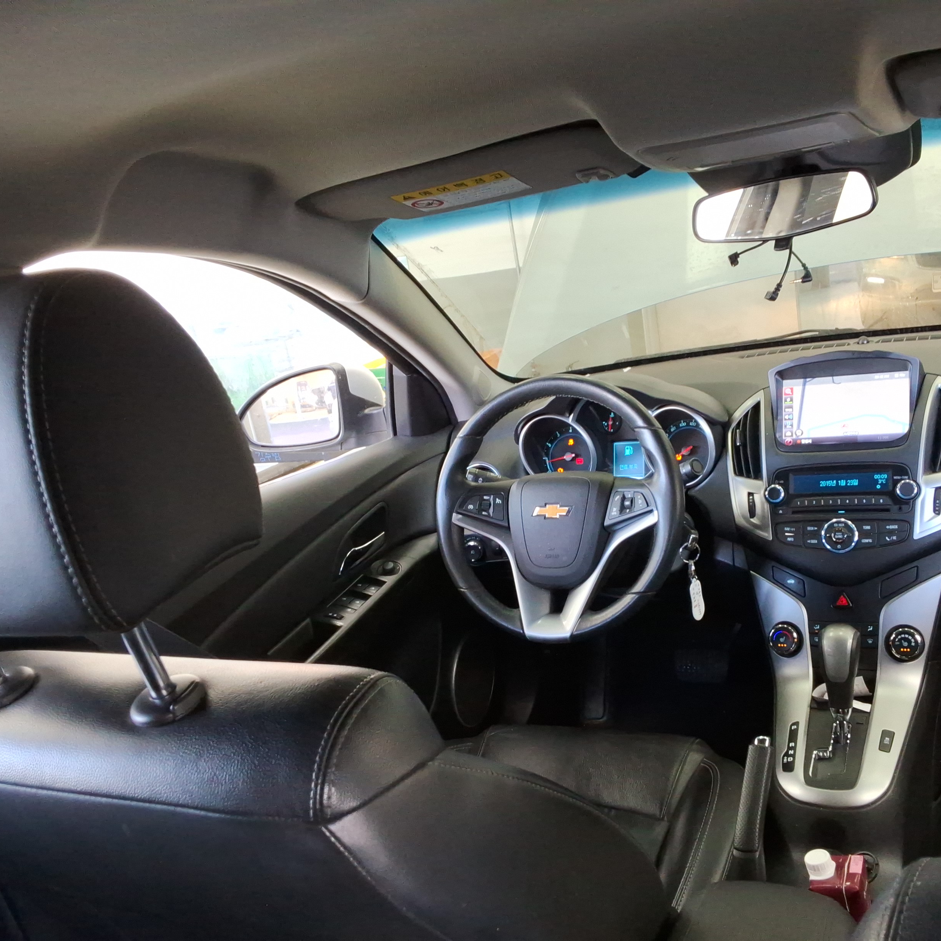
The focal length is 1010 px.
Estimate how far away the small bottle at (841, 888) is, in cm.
118.5
